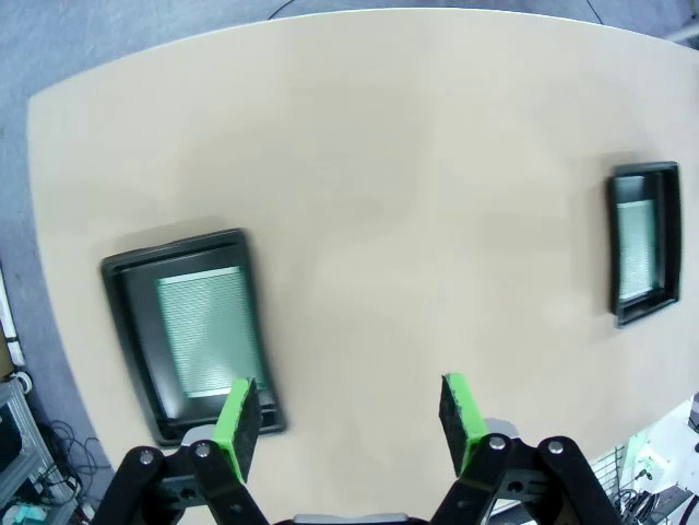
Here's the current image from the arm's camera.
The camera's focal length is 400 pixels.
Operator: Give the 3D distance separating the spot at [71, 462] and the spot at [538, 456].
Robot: 1842 millimeters
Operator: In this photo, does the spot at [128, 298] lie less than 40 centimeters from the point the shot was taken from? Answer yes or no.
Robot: Yes
